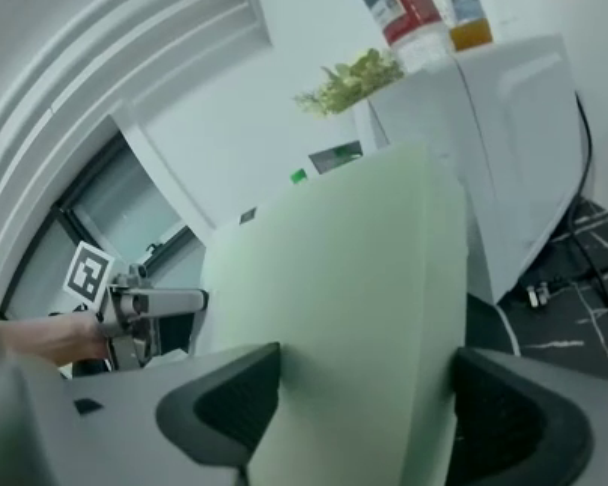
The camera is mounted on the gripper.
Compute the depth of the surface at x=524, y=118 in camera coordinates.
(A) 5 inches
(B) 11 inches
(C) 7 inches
(A) 5 inches
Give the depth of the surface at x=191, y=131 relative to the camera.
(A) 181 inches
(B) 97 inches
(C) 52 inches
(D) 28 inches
(C) 52 inches
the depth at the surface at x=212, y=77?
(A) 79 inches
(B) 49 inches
(B) 49 inches
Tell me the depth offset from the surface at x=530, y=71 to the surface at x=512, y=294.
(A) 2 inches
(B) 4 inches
(B) 4 inches
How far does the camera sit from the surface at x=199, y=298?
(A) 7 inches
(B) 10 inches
(B) 10 inches
